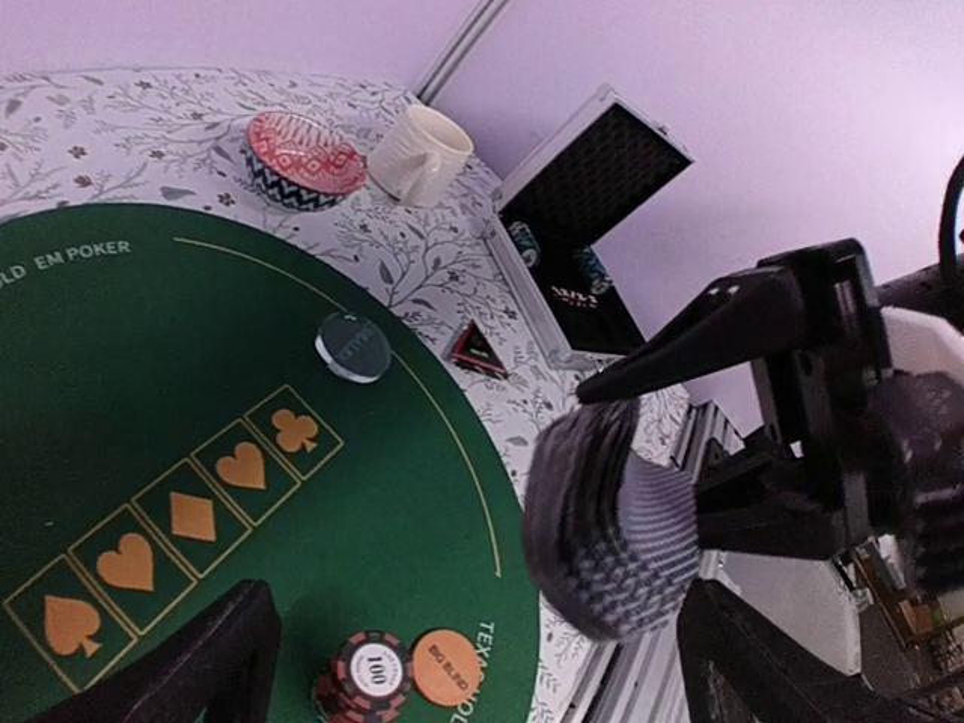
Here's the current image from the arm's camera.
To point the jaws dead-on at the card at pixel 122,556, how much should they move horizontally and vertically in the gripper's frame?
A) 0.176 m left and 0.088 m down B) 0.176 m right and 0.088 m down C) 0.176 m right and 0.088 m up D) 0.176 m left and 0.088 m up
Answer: A) 0.176 m left and 0.088 m down
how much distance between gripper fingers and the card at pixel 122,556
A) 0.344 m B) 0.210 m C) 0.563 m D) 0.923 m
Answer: B) 0.210 m
